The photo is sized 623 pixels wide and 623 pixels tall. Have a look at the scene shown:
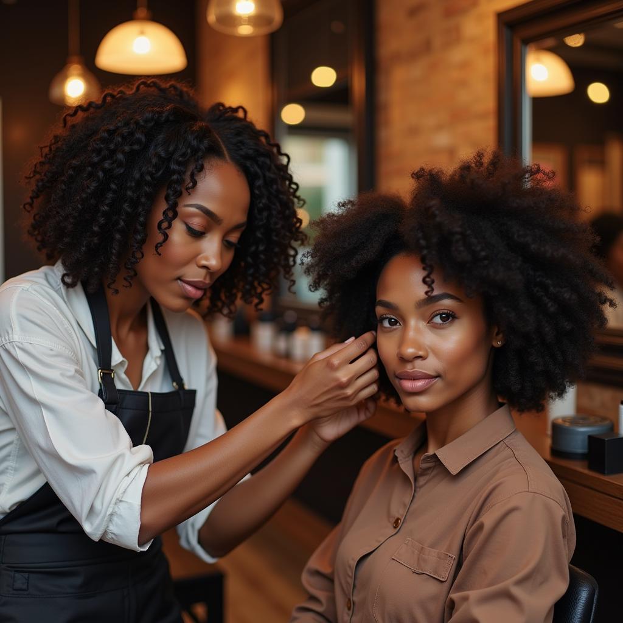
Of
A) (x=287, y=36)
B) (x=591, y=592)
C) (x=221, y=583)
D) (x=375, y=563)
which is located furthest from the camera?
(x=287, y=36)

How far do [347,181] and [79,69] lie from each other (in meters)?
1.48

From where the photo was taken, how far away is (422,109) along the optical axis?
2.86m

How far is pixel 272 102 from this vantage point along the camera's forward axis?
417 centimetres

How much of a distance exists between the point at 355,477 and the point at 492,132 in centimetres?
156

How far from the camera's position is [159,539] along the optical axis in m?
1.63

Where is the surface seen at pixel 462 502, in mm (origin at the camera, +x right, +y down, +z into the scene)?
(236, 300, 1207)

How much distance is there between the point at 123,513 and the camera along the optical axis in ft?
3.99

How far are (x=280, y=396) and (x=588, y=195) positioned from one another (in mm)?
1510

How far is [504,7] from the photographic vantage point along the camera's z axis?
2.35 m

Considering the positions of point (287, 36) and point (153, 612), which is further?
point (287, 36)

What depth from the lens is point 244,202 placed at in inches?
57.6

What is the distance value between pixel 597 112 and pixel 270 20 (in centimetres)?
106

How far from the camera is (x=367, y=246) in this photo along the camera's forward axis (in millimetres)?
1360

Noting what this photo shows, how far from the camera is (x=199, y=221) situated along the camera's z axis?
1.38 metres

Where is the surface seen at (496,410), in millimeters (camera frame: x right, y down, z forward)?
(314, 169, 1307)

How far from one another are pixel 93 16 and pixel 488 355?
4738mm

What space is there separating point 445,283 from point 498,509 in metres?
0.36

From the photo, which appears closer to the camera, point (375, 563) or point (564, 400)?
point (375, 563)

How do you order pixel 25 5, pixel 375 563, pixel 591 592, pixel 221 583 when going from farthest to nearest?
pixel 25 5 > pixel 221 583 > pixel 375 563 > pixel 591 592

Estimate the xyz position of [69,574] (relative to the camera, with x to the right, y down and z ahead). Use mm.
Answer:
(-439, 476, 1394)

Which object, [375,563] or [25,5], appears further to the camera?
[25,5]

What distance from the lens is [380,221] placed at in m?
1.37
